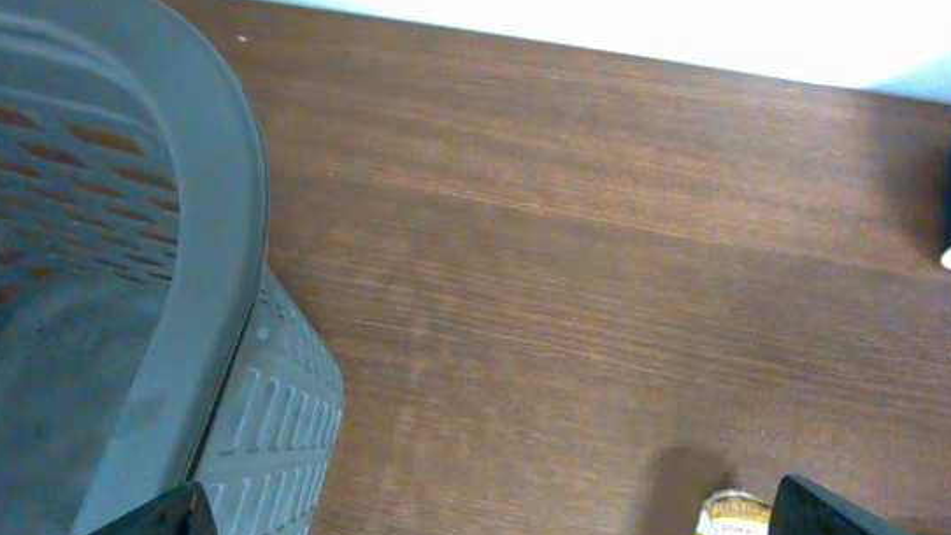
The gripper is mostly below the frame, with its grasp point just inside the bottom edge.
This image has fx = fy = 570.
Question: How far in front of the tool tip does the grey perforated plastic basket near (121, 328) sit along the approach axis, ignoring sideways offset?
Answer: About 10.5 in along the axis.

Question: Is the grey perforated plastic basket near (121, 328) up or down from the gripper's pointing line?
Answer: Shift down.

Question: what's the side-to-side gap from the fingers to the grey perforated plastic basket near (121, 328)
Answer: Roughly 10.0 in left.

